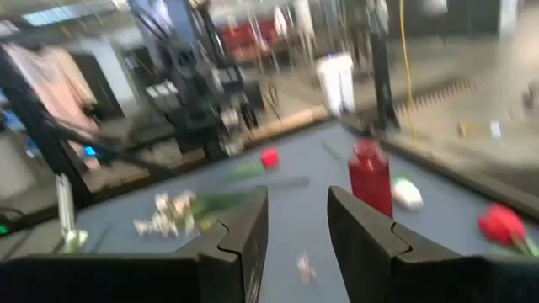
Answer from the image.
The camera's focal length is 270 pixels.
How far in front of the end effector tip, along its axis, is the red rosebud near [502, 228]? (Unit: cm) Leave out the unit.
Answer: 18.2
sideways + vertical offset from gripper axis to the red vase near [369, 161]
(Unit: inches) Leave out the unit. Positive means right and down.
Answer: +4.5, +3.0
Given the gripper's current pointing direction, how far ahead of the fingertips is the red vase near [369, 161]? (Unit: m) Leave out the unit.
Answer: 0.230
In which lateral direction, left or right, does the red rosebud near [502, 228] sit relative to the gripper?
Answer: right
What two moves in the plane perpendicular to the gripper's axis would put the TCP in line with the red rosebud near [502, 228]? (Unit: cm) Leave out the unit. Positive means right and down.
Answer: +27.1, +14.6
